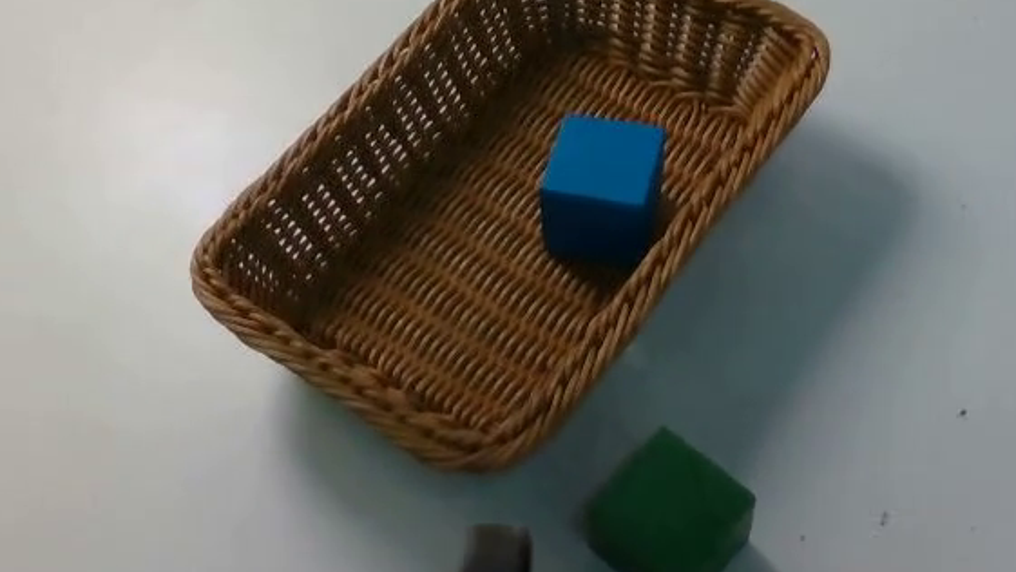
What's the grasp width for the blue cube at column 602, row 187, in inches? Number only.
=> 2.1
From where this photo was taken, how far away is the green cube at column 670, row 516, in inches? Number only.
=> 17.4
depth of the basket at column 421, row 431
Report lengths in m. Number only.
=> 0.454
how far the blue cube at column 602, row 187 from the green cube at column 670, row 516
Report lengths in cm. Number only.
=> 15.9
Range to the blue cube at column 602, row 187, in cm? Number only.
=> 51.4
